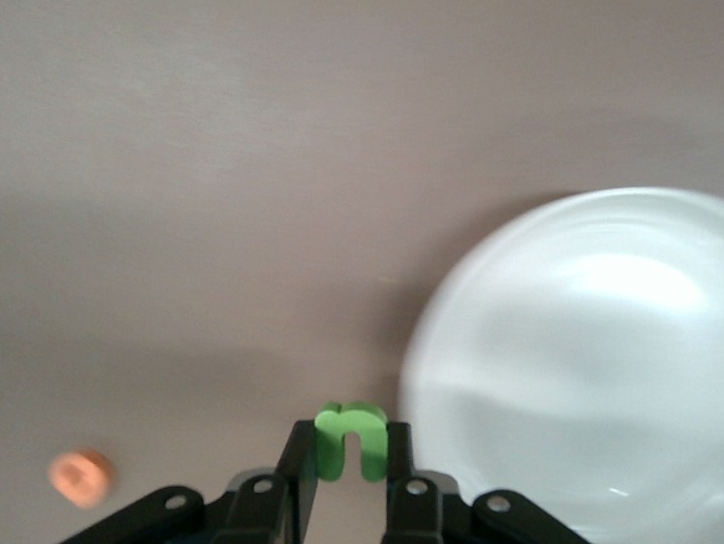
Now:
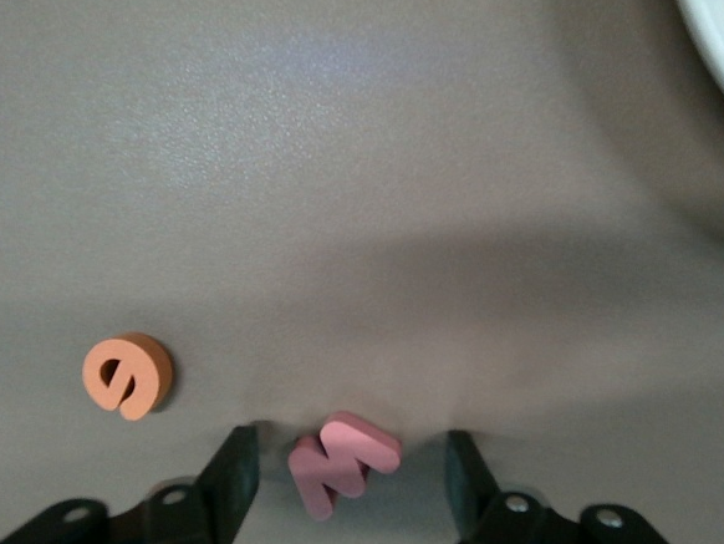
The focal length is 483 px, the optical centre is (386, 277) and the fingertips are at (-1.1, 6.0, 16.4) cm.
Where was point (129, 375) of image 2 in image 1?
[86, 479]
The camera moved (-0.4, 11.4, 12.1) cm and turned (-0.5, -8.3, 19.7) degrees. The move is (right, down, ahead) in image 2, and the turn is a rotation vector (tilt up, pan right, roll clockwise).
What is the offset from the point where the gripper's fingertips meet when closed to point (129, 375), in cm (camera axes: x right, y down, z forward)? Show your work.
In image 1: (86, 479)
Lens distortion: small
With the camera's turn undone = (86, 479) rotated by (0.5, 8.3, -19.7) degrees = (252, 533)
Disparity in y = 533 - 375 = 158 px
Pixels from centre = 533 - 277 = 256 px
Depth = (focal length × move down - pixels from centre × move ahead) / disparity = (483 × 11.4 - 256 × 12.1) / 158 = (5506.2 - 3097.6) / 158 = 2408.6 / 158 = 15.2 cm
Right of the camera = (x - centre x) × depth / focal length = (129 - 386) × 15.2 / 483 = -8.1 cm
Down from the camera = (y - centre y) × depth / focal length = (375 - 277) × 15.2 / 483 = 3.1 cm
Offset = (right, down, depth) - fingertips = (-8.1, 3.1, 15.2) - (-1.1, 6.0, 16.4) = (-7.0, -2.9, -1.2) cm
Is that point where the fingertips would close? no
